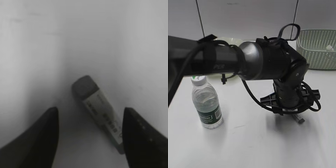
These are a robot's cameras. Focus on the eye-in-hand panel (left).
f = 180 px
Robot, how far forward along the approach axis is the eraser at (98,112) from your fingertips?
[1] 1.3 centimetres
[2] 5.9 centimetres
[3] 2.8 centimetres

1

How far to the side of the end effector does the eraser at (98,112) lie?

0.6 centimetres right

